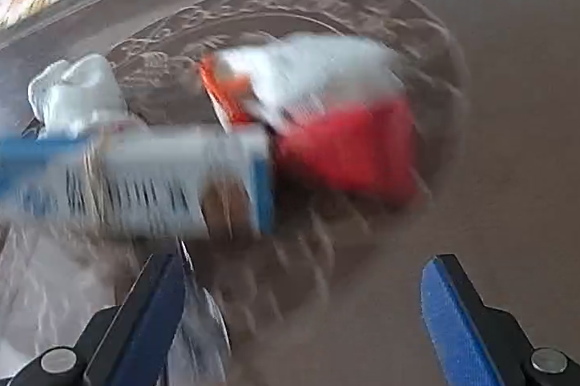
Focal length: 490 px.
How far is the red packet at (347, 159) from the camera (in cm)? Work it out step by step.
True size ≈ 4.0 cm
Opposite edges: (341, 104), (352, 195)
Apparent size = √((352 - 341)² + (195 - 104)²) = 92 px
Depth = focal length · true size / apparent size = 490 · 4.0 / 92 = 21.3 cm
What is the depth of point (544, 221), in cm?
18.1
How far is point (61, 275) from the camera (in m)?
0.257
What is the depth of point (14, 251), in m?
0.288
